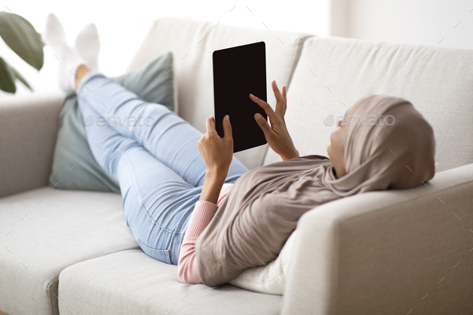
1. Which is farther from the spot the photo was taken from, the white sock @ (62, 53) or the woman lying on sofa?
That would be the white sock.
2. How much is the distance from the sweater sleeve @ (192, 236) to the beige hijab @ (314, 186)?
Around 1 ft.
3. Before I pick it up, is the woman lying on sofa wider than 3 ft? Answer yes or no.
no
